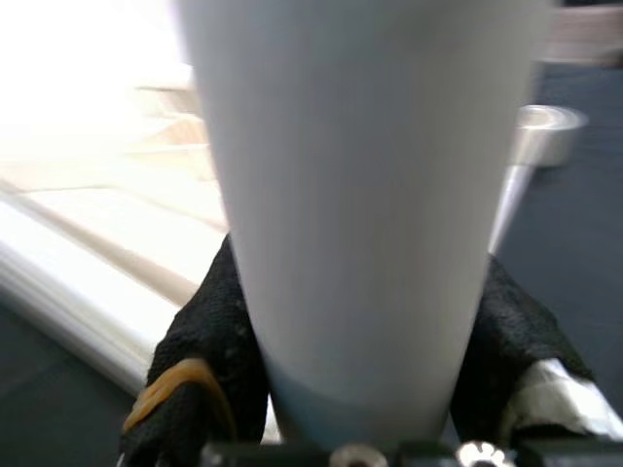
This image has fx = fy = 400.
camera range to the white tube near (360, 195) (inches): 1.8
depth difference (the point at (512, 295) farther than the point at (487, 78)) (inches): 0.8
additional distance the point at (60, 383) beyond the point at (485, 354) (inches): 4.7
